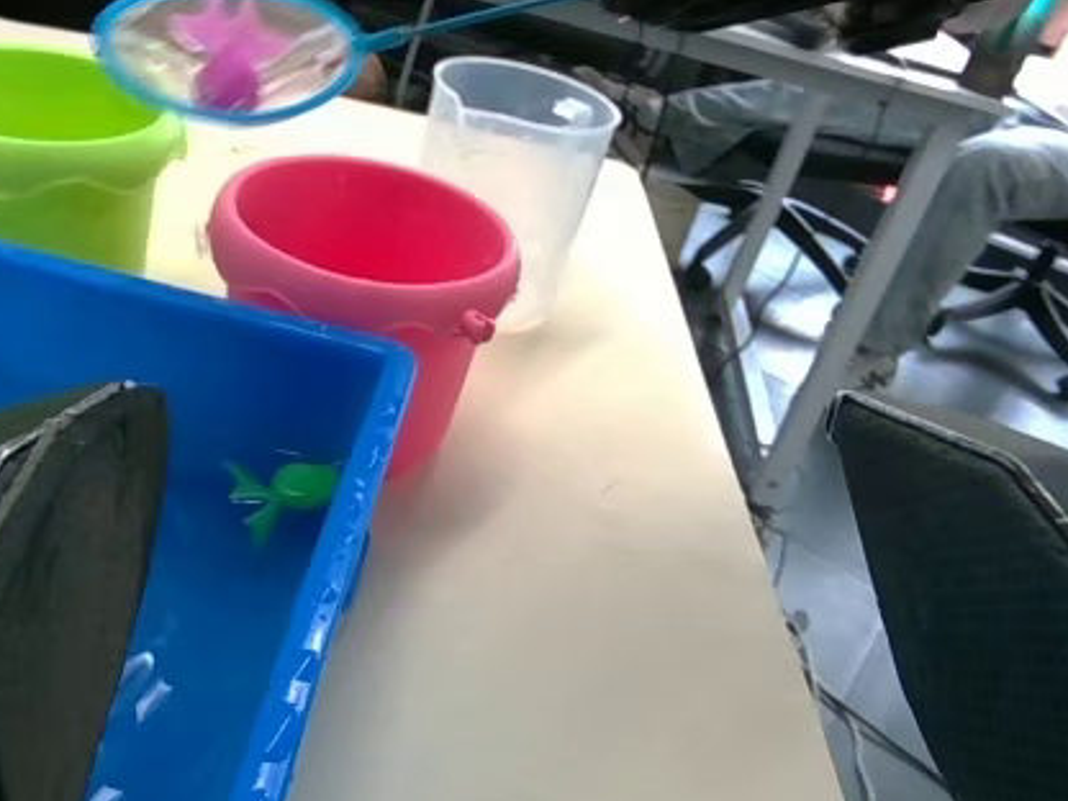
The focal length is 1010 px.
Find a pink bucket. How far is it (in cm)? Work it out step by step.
Pixel: (335, 240)
Opposite edges: (275, 159), (466, 368)
Span in pixels = √((466 - 275)² + (368 - 159)²) = 283 px
Physical span ≈ 10.1 cm
Distance = focal length × physical span / span in pixels = 1010 × 10.1 / 283 = 36.0 cm
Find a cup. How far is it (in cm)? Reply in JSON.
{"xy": [517, 132], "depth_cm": 38.8}
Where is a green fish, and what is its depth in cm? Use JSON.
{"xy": [301, 489], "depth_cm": 30.3}
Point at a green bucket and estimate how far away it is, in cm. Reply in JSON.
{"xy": [8, 142], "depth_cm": 32.6}
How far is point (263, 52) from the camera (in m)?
0.35
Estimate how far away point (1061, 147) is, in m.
1.71
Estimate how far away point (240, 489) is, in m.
0.31
